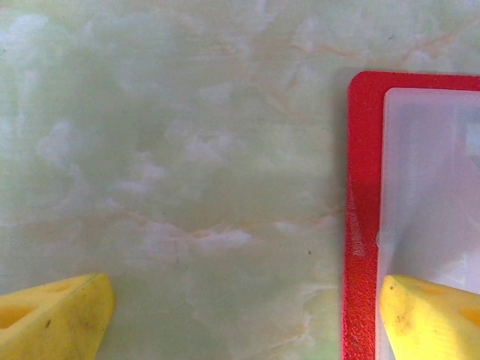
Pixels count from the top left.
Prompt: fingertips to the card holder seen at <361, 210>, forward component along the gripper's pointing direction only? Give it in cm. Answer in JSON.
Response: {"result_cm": 1.3}

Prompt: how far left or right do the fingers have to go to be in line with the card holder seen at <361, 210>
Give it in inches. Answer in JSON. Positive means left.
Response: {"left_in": -1.5}

